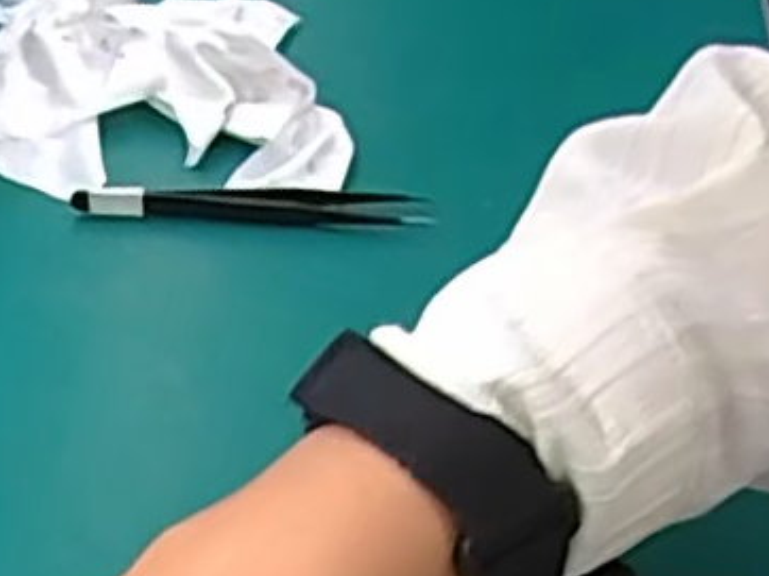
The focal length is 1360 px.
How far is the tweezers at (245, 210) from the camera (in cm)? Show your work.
Edge pixels: (70, 205), (424, 205)
True size across the line of sight ≈ 12.7 cm
Size in the image = 424 - 70 = 354 px
Depth = focal length · true size / size in the image = 1360 · 12.7 / 354 = 48.8 cm
